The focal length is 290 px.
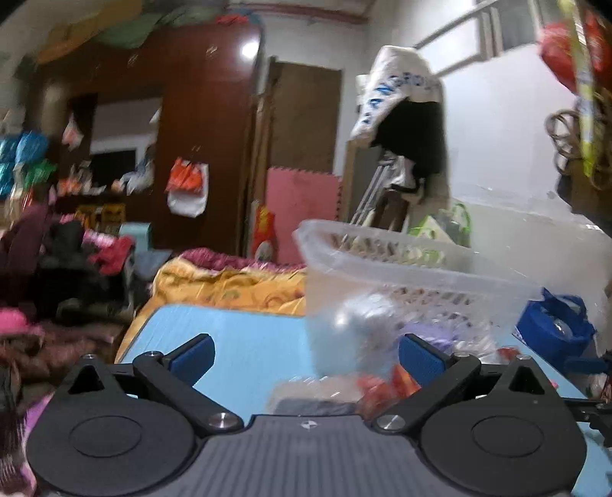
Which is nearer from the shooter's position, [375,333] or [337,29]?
[375,333]

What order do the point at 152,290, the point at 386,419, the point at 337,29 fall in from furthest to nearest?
the point at 337,29 > the point at 152,290 > the point at 386,419

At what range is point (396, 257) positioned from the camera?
1.297 ft

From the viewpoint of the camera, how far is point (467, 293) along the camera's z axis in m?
0.224

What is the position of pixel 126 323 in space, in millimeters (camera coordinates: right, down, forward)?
(-588, 166, 784)

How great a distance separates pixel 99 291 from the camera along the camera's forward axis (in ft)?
2.198

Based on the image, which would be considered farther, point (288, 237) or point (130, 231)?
point (288, 237)

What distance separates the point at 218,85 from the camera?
1.911 metres

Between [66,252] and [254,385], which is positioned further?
[66,252]

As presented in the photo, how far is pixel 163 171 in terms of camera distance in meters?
2.085

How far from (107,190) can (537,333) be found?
3.057m

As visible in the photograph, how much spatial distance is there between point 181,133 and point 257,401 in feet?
7.883

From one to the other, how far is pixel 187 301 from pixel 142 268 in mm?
389

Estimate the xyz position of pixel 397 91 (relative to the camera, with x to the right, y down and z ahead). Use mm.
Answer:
(404, -804, 1041)

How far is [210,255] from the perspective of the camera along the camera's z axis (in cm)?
121.0

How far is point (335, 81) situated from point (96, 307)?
9.408ft

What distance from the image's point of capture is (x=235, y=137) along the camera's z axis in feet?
6.846

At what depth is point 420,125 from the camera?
3.867ft

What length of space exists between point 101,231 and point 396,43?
2998 millimetres

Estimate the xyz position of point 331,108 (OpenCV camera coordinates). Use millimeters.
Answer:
(244, -1664, 2545)

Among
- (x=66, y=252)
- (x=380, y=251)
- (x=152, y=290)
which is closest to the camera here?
(x=380, y=251)

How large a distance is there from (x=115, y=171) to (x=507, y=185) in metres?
3.011

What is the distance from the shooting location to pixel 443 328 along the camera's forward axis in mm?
249
